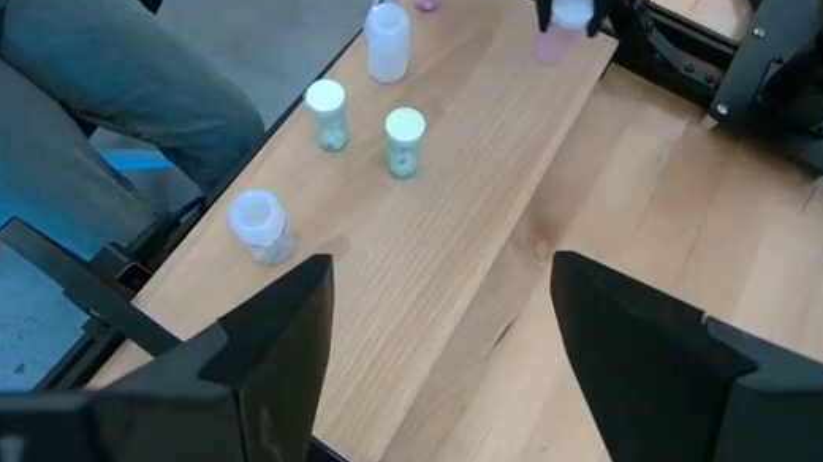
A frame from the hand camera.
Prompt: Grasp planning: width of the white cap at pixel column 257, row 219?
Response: 0.03m

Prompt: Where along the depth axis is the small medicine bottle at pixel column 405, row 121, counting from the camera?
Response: 0.34m

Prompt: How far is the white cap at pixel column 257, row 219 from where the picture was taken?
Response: 0.31m

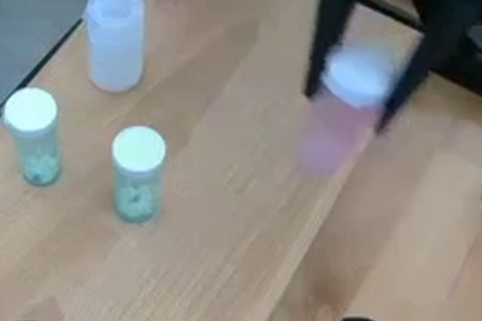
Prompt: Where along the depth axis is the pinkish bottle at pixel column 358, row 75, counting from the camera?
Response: 0.25m

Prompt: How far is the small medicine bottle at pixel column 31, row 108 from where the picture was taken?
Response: 0.35m

